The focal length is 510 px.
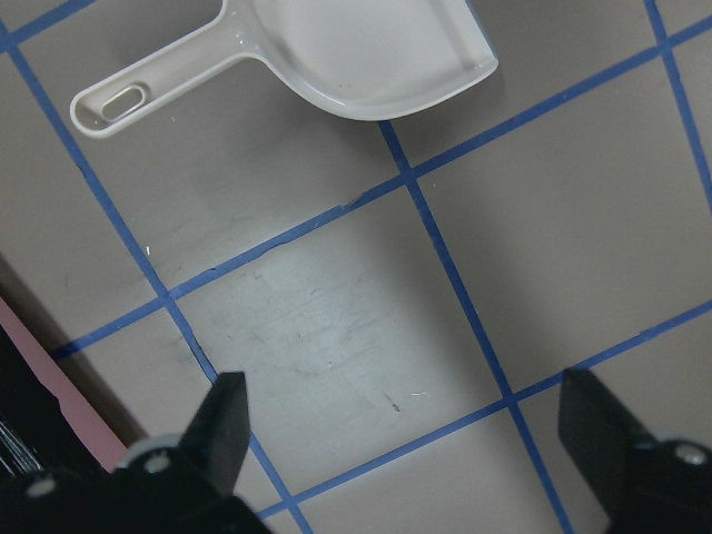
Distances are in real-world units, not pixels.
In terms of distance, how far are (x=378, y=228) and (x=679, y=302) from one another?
290 mm

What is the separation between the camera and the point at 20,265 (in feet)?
1.456

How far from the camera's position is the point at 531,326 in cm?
47.4

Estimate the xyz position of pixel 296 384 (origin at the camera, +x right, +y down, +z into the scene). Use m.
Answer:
(-0.059, 0.108, 0.470)

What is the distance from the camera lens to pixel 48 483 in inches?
3.62

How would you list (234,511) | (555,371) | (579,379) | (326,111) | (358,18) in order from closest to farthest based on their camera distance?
(234,511) → (579,379) → (358,18) → (326,111) → (555,371)

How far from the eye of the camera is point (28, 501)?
3.46 inches

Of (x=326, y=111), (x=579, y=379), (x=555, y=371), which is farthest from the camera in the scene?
(x=555, y=371)

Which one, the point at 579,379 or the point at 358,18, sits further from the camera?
the point at 358,18

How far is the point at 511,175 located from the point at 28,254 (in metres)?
0.426

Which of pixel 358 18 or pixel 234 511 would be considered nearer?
pixel 234 511

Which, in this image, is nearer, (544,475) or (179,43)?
(179,43)

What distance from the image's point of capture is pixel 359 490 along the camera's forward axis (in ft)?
1.595

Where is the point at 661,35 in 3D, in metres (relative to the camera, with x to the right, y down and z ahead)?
(0.263, -0.202, 0.448)

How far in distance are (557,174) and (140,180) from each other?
36.4 cm

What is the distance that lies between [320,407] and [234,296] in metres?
0.129

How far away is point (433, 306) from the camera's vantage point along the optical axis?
467 millimetres

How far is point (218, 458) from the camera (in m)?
0.105

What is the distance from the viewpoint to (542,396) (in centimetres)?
48.3

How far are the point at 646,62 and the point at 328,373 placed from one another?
1.295 ft

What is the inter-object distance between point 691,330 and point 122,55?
564 millimetres

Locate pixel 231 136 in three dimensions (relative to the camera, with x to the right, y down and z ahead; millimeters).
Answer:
(-110, -111, 440)

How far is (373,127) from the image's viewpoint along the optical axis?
1.460ft
